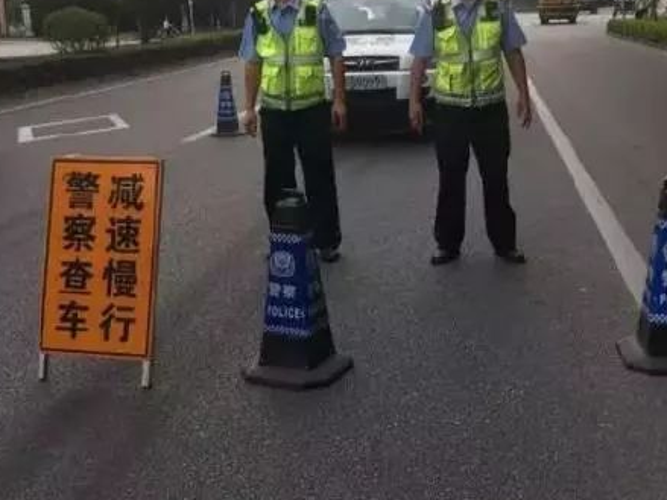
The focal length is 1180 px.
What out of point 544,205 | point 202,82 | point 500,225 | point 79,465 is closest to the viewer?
point 79,465

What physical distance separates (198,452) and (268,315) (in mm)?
889

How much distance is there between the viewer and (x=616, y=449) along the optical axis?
4180 mm

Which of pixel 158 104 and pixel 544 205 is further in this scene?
pixel 158 104

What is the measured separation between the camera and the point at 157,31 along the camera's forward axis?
53246mm

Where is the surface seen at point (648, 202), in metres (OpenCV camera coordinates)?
(2.32, -0.35, 8.69)

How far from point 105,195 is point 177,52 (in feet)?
89.5

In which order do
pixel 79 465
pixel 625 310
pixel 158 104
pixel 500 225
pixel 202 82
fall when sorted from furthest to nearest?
pixel 202 82 → pixel 158 104 → pixel 500 225 → pixel 625 310 → pixel 79 465

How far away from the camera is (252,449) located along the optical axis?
431 cm

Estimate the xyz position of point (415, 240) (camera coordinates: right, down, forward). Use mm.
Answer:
(532, -59, 7657)

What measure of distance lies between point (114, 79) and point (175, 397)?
21.5 meters

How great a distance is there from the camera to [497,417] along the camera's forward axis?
4.52 m

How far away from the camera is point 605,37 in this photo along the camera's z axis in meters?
42.4

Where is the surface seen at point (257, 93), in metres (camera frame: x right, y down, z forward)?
(-0.45, -0.93, 7.03)

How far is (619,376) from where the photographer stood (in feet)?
16.2

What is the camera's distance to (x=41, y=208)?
9.22m

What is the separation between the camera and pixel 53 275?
16.5ft

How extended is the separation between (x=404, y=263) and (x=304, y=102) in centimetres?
113

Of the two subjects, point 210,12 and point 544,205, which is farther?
point 210,12

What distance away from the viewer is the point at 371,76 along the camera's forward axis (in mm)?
12151

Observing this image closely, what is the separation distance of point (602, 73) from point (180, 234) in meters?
16.8

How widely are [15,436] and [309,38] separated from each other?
3.07 metres

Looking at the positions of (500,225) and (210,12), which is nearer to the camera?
(500,225)
